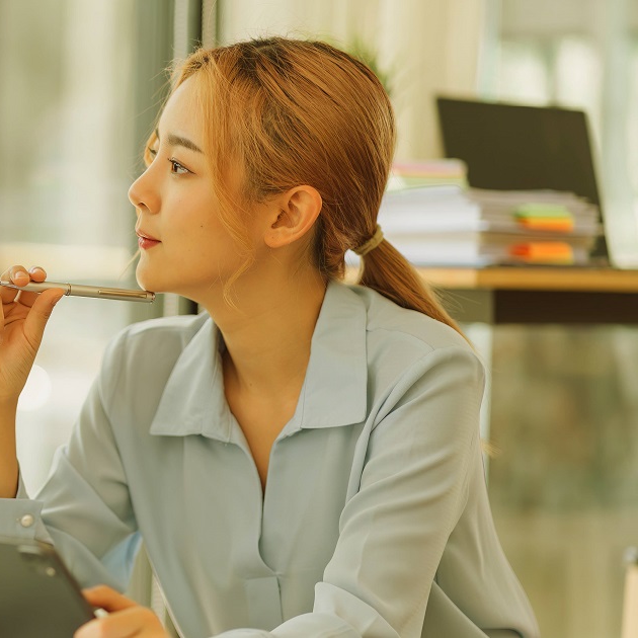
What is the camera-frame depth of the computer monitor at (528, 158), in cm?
348.1
